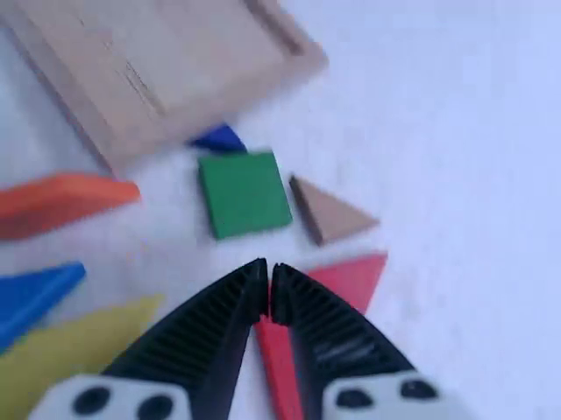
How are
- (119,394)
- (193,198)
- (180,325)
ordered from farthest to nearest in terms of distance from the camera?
(193,198), (180,325), (119,394)

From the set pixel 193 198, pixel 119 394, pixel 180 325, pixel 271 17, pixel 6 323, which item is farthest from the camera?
pixel 271 17

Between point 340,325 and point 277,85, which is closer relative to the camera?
point 340,325

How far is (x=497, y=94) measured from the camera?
0.768 feet

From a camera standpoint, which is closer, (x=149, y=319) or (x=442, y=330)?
(x=149, y=319)

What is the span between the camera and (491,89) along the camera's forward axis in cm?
23.4

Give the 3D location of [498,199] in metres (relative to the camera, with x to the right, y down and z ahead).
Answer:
(0.109, -0.005, 0.208)

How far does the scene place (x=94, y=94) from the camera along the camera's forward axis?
6.62 inches

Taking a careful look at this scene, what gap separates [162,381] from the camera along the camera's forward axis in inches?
3.17

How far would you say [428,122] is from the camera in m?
0.210

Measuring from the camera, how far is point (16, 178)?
5.93 inches

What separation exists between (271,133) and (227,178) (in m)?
0.034

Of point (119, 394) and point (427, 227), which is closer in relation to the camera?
point (119, 394)

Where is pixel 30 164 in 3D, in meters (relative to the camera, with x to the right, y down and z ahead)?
(-0.101, -0.018, 0.154)

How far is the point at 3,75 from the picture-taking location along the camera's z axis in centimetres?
16.1

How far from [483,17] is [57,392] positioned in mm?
290

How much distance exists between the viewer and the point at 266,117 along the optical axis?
0.187 meters

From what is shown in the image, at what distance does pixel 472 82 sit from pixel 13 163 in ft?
0.763

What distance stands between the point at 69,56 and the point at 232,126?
74 mm

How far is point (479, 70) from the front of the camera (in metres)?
0.235

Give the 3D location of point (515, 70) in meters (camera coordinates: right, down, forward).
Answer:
(0.141, -0.088, 0.247)

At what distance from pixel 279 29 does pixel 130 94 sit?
0.272 feet

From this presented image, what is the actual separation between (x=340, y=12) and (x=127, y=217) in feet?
0.515
